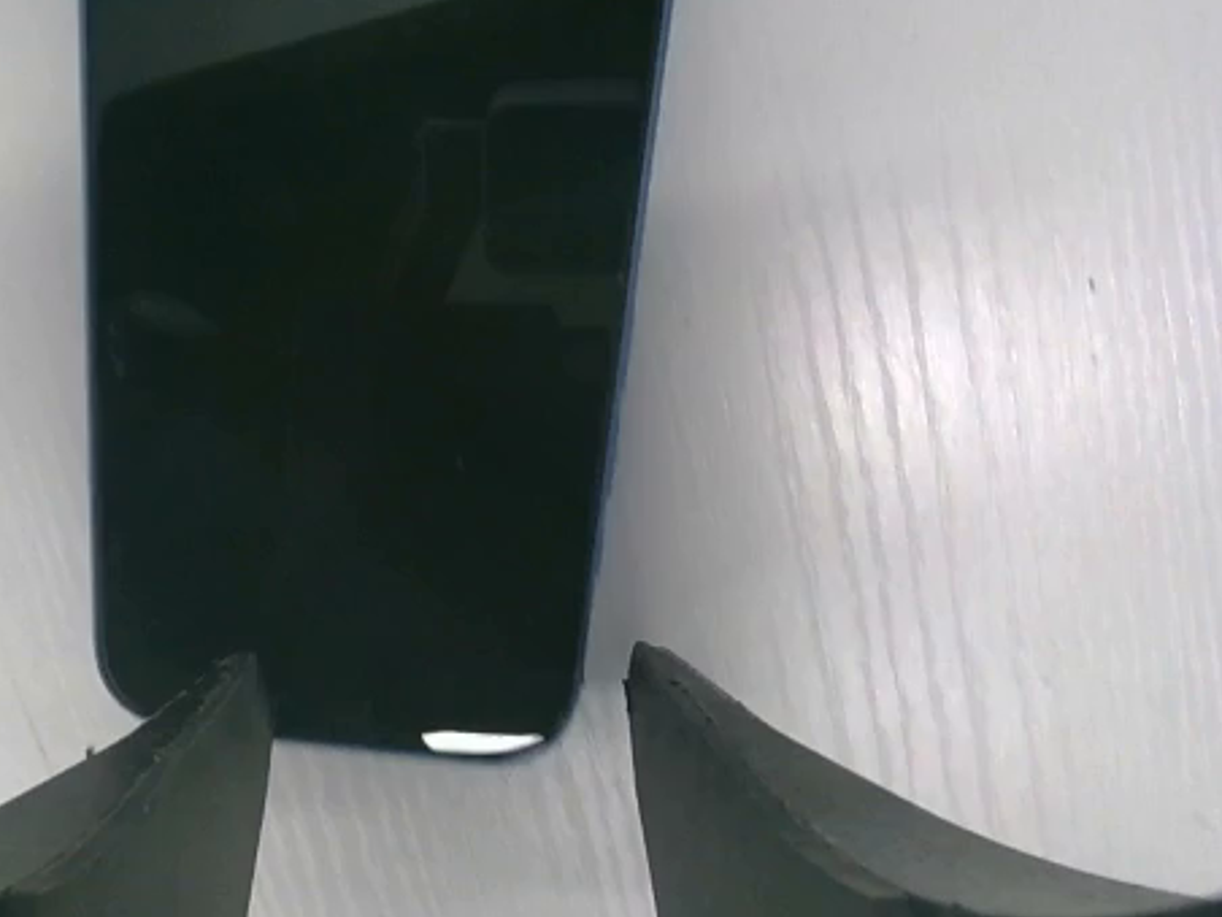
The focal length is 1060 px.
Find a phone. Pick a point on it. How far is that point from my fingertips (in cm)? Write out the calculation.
Where the fingertips would meet: pixel (447, 666), depth: about 14.9 cm
Phone: pixel (374, 96), depth: about 12.8 cm
Forward = object depth - fingertip depth = 12.8 - 14.9 = -2.1 cm
Right of the fingertips: about -0.9 cm
Down from the fingertips: about -7.2 cm
Straight-line distance = sqrt(forward^2 + right^2 + down^2) = sqrt((-2.1)^2 + (-0.9)^2 + (-7.2)^2) = 7.6 cm
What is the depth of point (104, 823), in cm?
8.6
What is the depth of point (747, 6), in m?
0.126
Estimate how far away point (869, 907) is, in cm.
6.1
